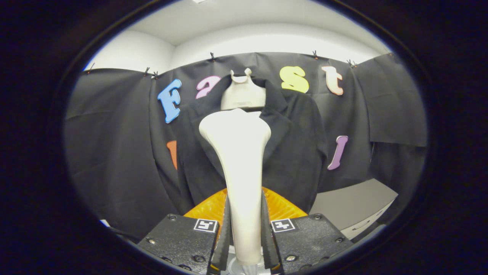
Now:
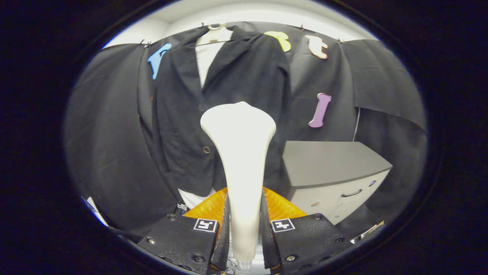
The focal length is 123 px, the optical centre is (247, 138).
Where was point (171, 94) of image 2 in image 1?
[204, 180]
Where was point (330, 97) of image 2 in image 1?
[347, 137]
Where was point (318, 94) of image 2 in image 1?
[337, 138]
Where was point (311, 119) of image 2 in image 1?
[330, 163]
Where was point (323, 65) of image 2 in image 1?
[340, 102]
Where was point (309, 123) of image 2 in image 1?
[328, 167]
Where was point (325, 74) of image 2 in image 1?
[342, 114]
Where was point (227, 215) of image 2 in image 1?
on the gripper
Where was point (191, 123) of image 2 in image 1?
hidden
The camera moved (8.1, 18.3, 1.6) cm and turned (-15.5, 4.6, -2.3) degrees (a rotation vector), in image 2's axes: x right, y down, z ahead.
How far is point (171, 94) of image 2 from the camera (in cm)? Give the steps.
In image 1: (204, 180)
Lens distortion: too large to triangulate
Estimated depth ≈ 27.9 cm
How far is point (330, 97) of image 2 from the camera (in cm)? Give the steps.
In image 1: (347, 137)
Lens distortion: too large to triangulate
Estimated depth ≈ 72.6 cm
